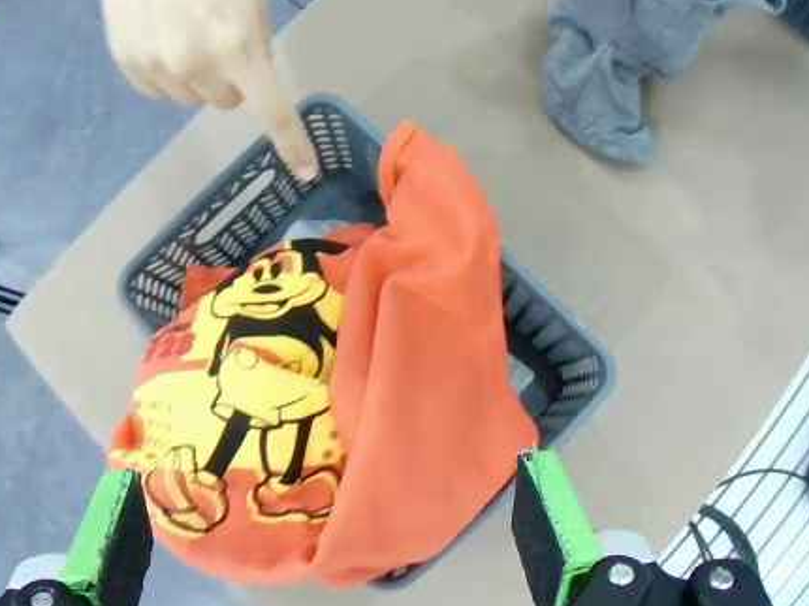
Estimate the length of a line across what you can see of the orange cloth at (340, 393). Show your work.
True size ≈ 23.0 cm
Edges: (251, 263), (444, 544)
Apparent size = √((444 − 251)² + (544 − 263)²) = 341 px
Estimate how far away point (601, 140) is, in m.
0.553
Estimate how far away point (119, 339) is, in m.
0.624
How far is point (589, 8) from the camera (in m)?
0.481
